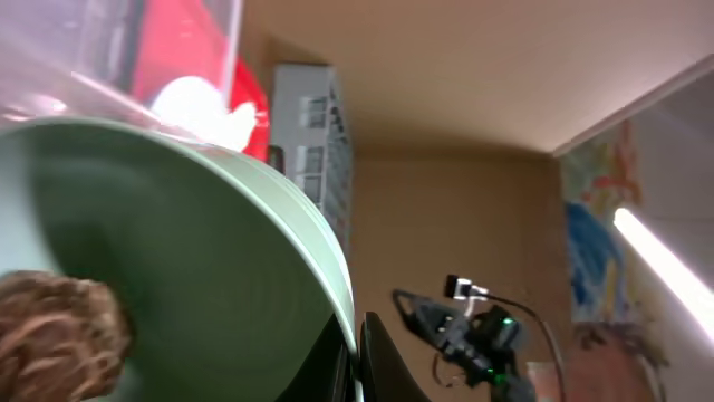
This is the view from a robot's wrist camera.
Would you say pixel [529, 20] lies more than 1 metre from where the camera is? no
